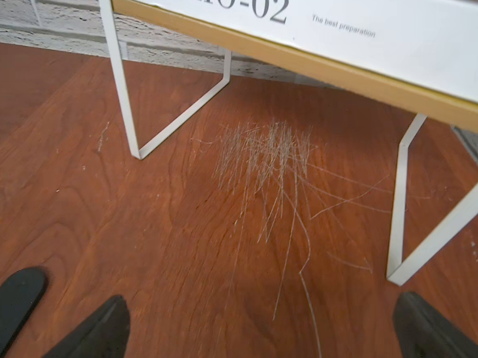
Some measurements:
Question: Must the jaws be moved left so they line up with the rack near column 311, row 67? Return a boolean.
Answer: false

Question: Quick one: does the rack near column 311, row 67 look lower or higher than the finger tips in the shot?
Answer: higher

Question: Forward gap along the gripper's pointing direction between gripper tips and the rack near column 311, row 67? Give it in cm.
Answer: roughly 11.8 centimeters

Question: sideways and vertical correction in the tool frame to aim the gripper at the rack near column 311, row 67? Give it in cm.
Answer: right: 2.8 centimeters, up: 5.4 centimeters

